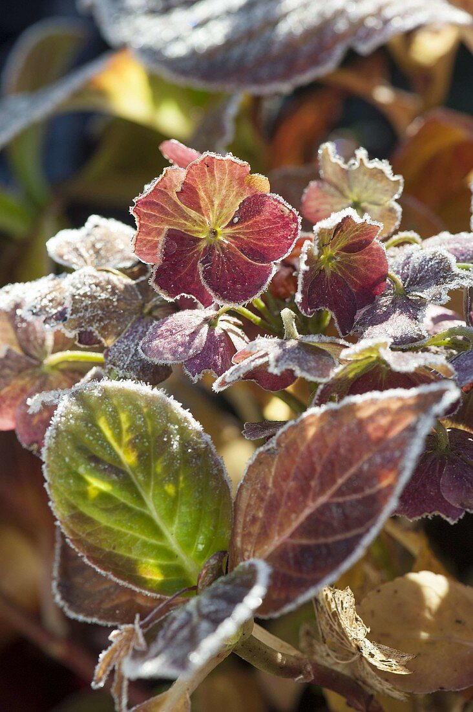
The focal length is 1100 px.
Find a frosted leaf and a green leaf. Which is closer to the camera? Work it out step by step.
Frosted leaf: pixel (201, 626), depth ≈ 21.4 cm
Green leaf: pixel (136, 485), depth ≈ 25.3 cm
Comparison: 21.4 < 25.3
Closer to the camera: frosted leaf
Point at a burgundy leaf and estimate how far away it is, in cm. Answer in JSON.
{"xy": [330, 489], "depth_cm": 22.6}
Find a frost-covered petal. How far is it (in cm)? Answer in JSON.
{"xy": [162, 215], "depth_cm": 24.4}
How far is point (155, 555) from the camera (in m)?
0.26
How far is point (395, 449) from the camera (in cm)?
21.6
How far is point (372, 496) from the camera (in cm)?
21.8
